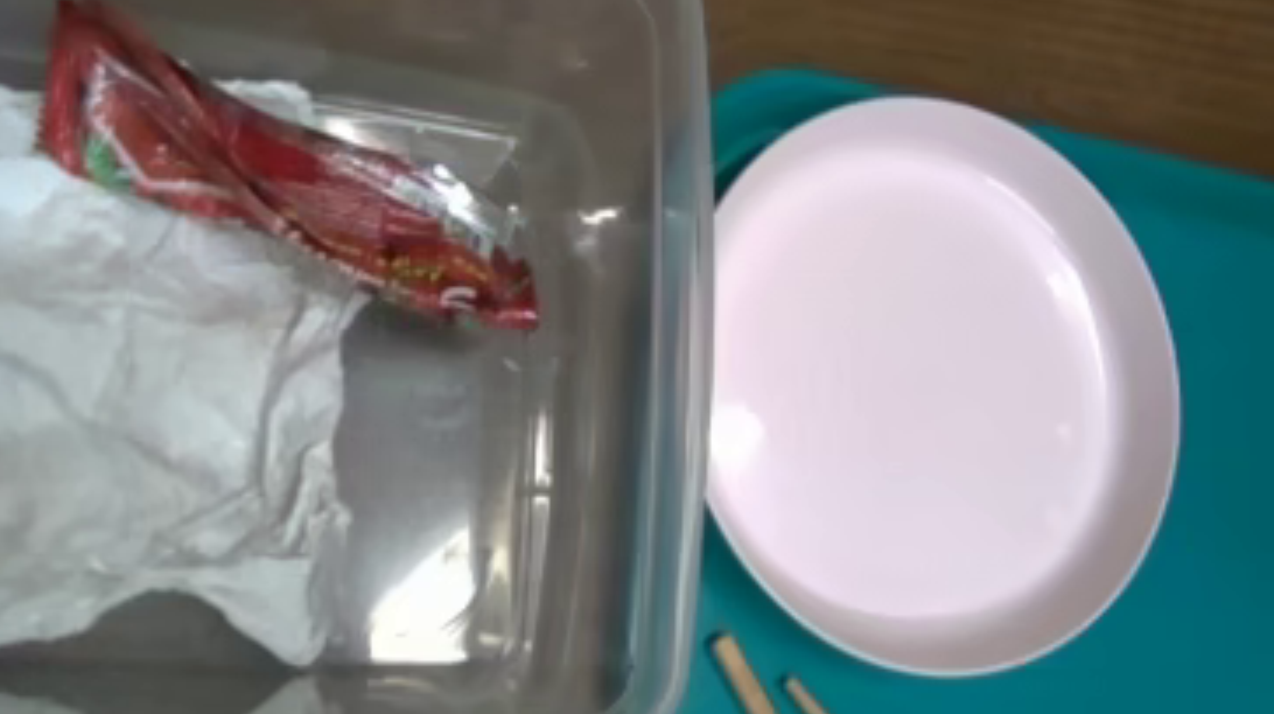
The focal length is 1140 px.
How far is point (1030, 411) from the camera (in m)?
0.394
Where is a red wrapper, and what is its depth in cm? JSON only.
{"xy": [145, 127], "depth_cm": 28.2}
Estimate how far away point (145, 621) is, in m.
0.300
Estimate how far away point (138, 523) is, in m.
0.281
